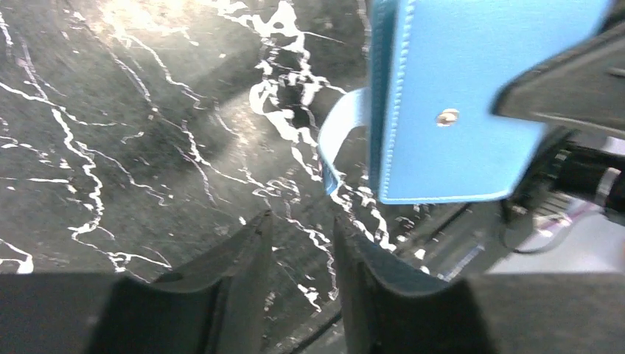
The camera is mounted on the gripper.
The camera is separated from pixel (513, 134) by 5.4 in.
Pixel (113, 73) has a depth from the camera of 7.2 in.
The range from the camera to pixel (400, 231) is 13.0 in.
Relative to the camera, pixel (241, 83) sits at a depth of 8.4 in.
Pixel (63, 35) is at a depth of 6.6 in.
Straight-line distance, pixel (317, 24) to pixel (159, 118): 4.9 in.
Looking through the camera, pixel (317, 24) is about 8.8 in away.
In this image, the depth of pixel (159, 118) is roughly 7.9 in.
